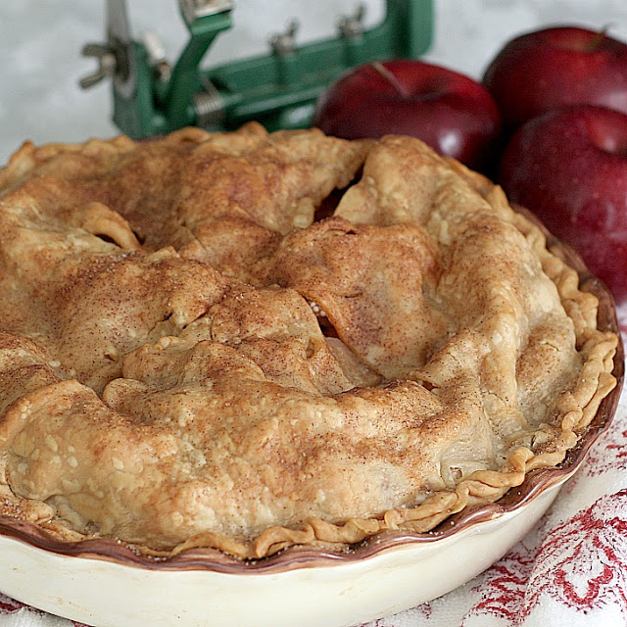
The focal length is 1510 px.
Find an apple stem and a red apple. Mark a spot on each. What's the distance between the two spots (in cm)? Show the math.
Apple stem: pixel (389, 77), depth ≈ 66.9 cm
Red apple: pixel (413, 109), depth ≈ 65.1 cm
Gap in the image plane ≈ 1.9 cm
Depth gap = 66.9 - 65.1 = 1.8 cm
Total distance = √(gap in the image plane² + depth gap²) = √(1.9² + 1.8²) = 2.6 cm
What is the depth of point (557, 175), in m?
0.618
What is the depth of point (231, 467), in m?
0.487
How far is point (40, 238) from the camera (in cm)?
54.9
